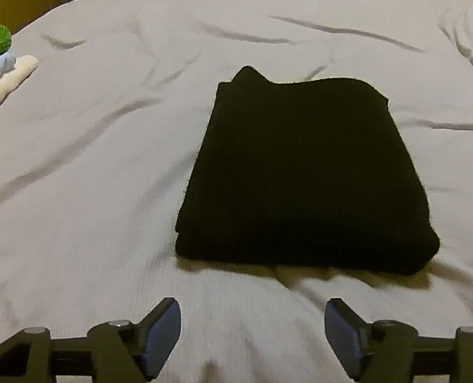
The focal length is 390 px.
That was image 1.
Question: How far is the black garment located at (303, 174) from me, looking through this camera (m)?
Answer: around 0.318 meters

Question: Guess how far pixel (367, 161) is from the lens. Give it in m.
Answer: around 0.330 meters

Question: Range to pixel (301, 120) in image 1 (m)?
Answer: around 0.376 meters

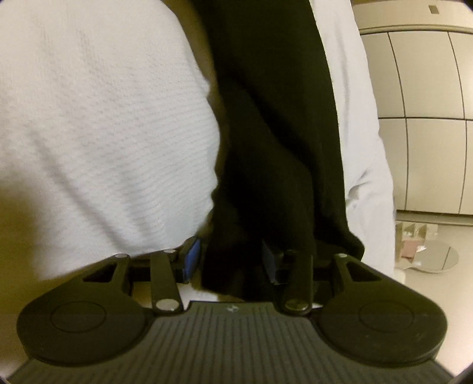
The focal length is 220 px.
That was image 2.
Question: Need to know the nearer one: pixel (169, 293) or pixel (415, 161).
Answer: pixel (169, 293)

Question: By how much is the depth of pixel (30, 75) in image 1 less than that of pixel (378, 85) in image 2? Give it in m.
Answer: 0.717 meters

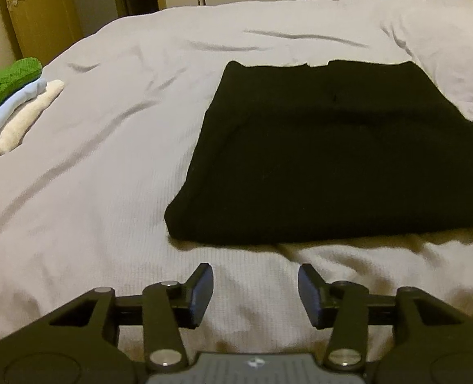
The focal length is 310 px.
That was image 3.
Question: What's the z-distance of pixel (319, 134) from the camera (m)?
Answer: around 0.347 meters

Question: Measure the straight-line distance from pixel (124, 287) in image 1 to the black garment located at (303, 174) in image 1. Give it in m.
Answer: around 0.172 meters

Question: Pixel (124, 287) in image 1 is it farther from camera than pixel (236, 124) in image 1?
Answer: no

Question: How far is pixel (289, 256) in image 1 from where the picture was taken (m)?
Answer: around 0.291 meters

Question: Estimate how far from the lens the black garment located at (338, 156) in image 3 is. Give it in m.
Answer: around 0.314 meters

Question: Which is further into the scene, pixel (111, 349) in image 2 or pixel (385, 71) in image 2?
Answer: pixel (385, 71) in image 2

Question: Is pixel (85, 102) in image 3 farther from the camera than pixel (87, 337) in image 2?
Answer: yes

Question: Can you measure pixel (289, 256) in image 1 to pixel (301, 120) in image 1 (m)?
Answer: around 0.149 meters

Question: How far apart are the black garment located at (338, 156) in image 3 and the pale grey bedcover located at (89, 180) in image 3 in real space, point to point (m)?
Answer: around 0.308 meters

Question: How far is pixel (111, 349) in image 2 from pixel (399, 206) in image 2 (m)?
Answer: around 2.200 meters

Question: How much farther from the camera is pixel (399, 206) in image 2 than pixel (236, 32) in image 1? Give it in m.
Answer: 0.853 meters

